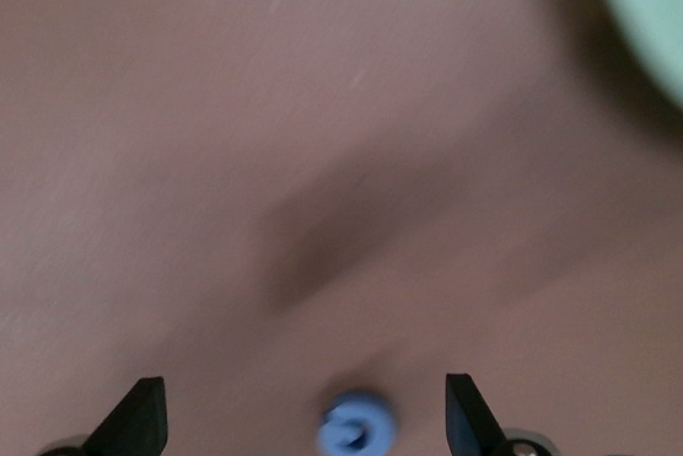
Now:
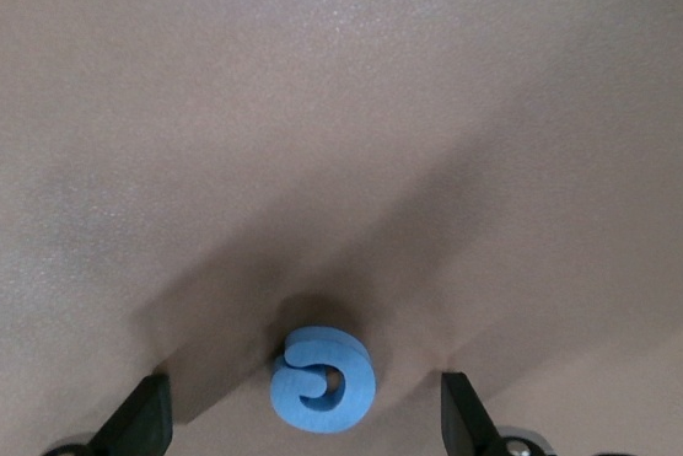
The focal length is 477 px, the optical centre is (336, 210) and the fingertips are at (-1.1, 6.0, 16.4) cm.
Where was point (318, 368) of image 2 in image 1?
[352, 425]
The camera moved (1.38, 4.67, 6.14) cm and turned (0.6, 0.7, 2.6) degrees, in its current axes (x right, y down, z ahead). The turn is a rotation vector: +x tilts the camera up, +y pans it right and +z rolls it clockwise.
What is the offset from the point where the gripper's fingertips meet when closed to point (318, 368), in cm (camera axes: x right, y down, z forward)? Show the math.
Same point in image 1: (352, 425)
Lens distortion: small
Corrected for the turn = (352, 425) rotated by (-0.6, -0.7, -2.6) degrees = (356, 430)
Disparity in y = 430 - 368 = 62 px
Pixels from centre = 430 - 210 = 220 px
Depth = (focal length * move down - pixels from centre * move ahead) / disparity = (477 * 4.67 - 220 * 6.14) / 62 = (2227.59 - 1350.8) / 62 = 876.79 / 62 = 14.1 cm
Right of the camera = (x - centre x) * depth / focal length = (318 - 336) * 14.1 / 477 = -0.5 cm
Down from the camera = (y - centre y) * depth / focal length = (368 - 210) * 14.1 / 477 = 4.7 cm
From the fingertips = (right, down, depth) - fingertips = (-0.5, 4.7, 14.1) - (-1.1, 6.0, 16.4) = (0.6, -1.3, -2.3) cm
Between the fingers? maybe
